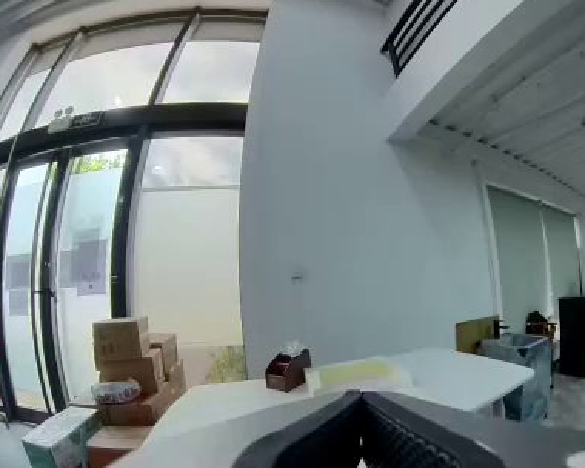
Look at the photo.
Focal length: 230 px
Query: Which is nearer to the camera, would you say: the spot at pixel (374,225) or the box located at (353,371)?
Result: The box located at (353,371).
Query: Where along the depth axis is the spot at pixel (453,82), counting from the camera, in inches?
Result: 47.4 in.
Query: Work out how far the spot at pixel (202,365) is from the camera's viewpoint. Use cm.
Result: 155.1 cm.
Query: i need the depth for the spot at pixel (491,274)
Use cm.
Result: 168.0 cm.
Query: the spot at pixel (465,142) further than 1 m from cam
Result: Yes.
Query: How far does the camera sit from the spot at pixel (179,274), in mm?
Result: 1711 mm.
